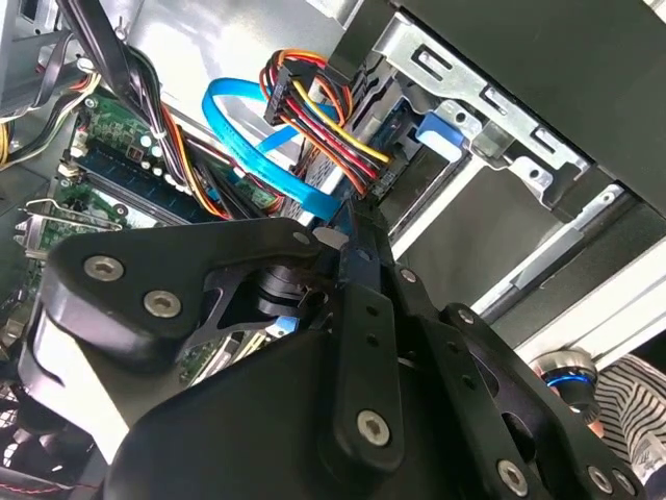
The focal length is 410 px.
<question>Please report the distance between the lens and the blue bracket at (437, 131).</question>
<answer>Its depth is about 139 millimeters.</answer>
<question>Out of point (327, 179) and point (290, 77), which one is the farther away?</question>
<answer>Farther: point (327, 179)</answer>
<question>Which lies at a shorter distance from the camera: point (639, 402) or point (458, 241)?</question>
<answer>Point (458, 241).</answer>
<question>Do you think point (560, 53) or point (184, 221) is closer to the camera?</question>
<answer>It looks like point (560, 53) is nearer.</answer>
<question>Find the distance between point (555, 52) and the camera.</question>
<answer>Approximately 113 millimeters.</answer>
